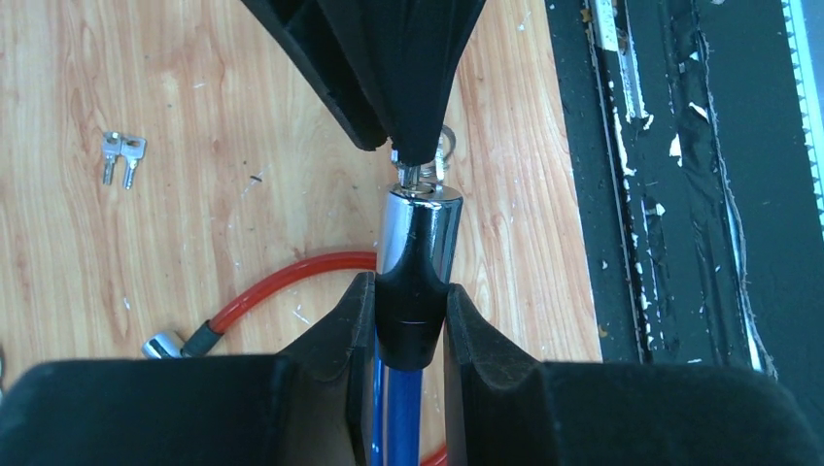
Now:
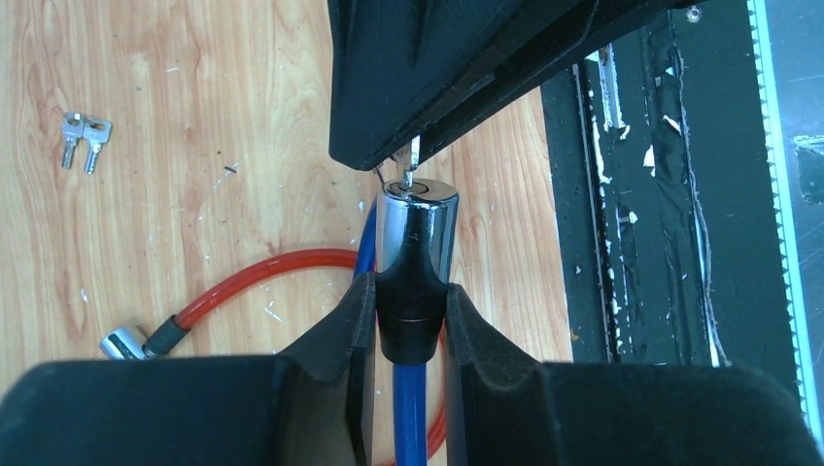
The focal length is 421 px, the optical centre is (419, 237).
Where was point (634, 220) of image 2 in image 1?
[661, 212]
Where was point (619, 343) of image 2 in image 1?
[650, 339]
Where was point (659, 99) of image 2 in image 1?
[684, 86]
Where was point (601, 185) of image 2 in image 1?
[626, 178]
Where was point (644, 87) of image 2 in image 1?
[667, 75]
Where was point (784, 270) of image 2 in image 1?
out of view
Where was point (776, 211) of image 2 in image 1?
[817, 196]
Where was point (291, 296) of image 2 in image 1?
[317, 299]
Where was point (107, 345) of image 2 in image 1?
[148, 349]
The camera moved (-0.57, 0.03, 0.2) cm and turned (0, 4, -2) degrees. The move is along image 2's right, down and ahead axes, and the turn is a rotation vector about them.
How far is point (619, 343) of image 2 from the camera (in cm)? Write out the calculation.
Match in image 1: (650, 339)
Lens distortion: small
With the camera's turn undone = (650, 339) rotated by (0, -4, 2) degrees = (610, 343)
Disparity in x = 610 - 619 = -9 px, too small to triangulate
Depth ≈ 29.3 cm
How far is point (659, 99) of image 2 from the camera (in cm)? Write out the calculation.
Match in image 1: (684, 86)
Lens distortion: small
With the camera's turn undone = (684, 86) rotated by (0, -4, 2) degrees = (649, 101)
Disparity in x = 649 - 659 = -10 px
Pixels from centre = 649 - 419 = 230 px
Depth = (focal length · move right - pixels from centre · move ahead) / disparity = (421 · (-0.57) - 230 · 0.2) / (-10) = (-239.97 - 46) / (-10) = -285.97 / (-10) = 28.6 cm
